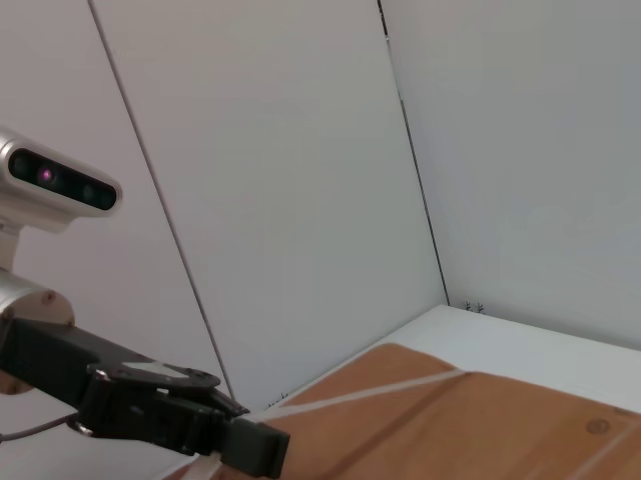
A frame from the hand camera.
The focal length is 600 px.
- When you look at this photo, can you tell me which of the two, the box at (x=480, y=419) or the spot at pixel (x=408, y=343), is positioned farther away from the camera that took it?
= spot at pixel (x=408, y=343)
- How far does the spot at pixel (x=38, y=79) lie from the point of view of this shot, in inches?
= 26.2
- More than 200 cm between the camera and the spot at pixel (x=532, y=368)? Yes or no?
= no
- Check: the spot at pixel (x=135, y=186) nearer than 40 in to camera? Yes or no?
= yes
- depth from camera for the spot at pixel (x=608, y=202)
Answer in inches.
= 29.8
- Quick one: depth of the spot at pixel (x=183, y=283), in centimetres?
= 78.5
